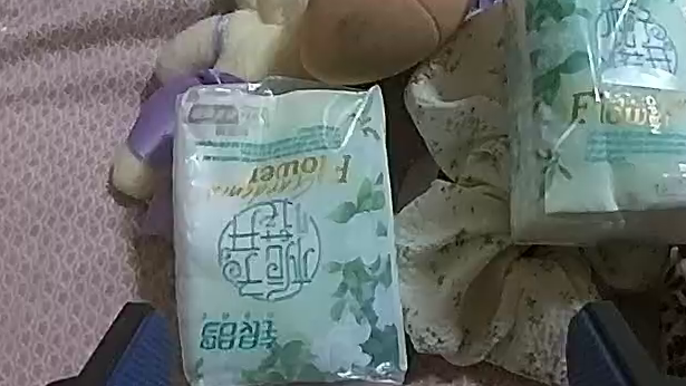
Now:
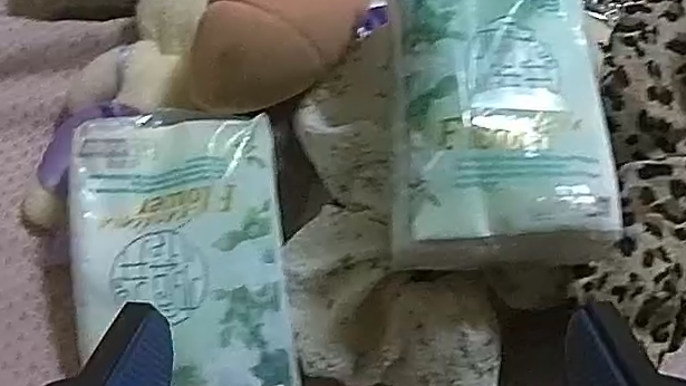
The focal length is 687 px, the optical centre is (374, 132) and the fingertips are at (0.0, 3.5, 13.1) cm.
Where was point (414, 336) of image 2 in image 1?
[525, 313]
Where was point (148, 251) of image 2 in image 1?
[260, 221]
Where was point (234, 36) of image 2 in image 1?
[355, 4]
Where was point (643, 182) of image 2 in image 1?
out of view
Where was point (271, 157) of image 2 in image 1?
[384, 130]
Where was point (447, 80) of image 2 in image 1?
[577, 56]
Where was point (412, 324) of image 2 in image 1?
[523, 300]
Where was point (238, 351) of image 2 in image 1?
[349, 326]
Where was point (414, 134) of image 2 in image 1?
[544, 108]
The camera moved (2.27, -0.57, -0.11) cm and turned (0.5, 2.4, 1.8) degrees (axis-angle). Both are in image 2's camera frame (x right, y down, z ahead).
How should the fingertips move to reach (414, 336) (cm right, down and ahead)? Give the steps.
In image 1: (525, 313)
Lens distortion: small
Without the rotation = (525, 313) rotated by (-0.5, -2.4, -1.8) degrees = (501, 314)
Parallax in x = 501 - 414 = 87 px
Pixels from centre = 501 - 374 = 127 px
Depth = (focal length * move right - pixels from centre * move ahead) / parallax = (687 * 2.27 - 127 * (-0.11)) / 87 = (1559.49 - (-13.97)) / 87 = 1573.46 / 87 = 18.1 cm
Right of the camera: about 1.1 cm
Down from the camera: about 5.5 cm
Offset = (right, down, depth) - fingertips = (1.1, 5.5, 18.1) - (0.0, 3.5, 13.1) = (1.1, 2.0, 5.0) cm
Would the fingertips close on that exact spot? no
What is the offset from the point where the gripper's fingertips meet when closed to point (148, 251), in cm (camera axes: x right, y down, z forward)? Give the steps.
In image 1: (260, 221)
Lens distortion: too large to triangulate
Depth by eye: about 16.4 cm
Right of the camera: about -5.7 cm
Down from the camera: about 3.0 cm
Offset = (right, down, depth) - fingertips = (-5.7, 3.0, 16.4) - (0.0, 3.5, 13.1) = (-5.7, -0.5, 3.3) cm
Would the fingertips close on that exact spot? no
